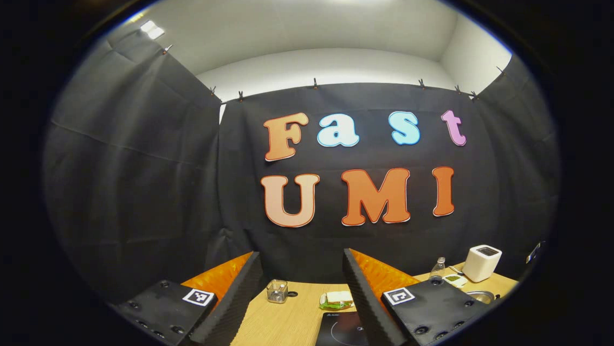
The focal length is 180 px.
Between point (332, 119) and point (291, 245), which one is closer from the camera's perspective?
point (291, 245)

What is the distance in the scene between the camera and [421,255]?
659 mm

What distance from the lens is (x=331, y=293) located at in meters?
0.518

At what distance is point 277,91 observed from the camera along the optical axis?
3.623ft

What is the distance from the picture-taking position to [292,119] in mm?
984

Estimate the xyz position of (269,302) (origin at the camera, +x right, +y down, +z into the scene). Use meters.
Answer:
(-0.148, 0.619, 0.520)

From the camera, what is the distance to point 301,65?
172.5cm

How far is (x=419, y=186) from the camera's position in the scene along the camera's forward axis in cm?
73.5

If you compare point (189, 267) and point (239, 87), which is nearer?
point (189, 267)

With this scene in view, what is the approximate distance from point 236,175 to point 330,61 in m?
1.864

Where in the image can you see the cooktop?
(338,333)

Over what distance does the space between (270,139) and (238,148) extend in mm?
210

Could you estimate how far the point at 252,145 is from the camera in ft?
3.283

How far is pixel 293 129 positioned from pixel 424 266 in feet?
3.765

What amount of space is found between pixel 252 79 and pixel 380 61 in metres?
1.620

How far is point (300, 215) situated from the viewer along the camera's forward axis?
826mm

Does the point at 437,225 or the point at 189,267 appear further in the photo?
the point at 437,225

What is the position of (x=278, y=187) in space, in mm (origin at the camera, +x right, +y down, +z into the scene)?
(-145, 84, 885)
